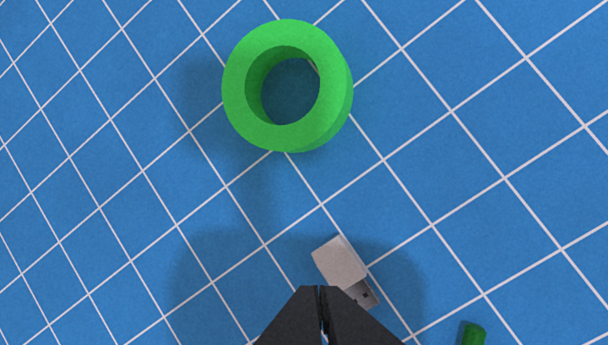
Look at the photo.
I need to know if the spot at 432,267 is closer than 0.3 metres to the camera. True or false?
True
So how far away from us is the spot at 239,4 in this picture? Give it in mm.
Estimated at 186 millimetres.
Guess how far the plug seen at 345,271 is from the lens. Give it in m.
About 0.168 metres from the camera.
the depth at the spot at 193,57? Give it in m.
It's about 0.193 metres away.
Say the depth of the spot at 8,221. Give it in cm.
Roughly 22.4 centimetres.
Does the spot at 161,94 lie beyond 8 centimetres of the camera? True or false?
True
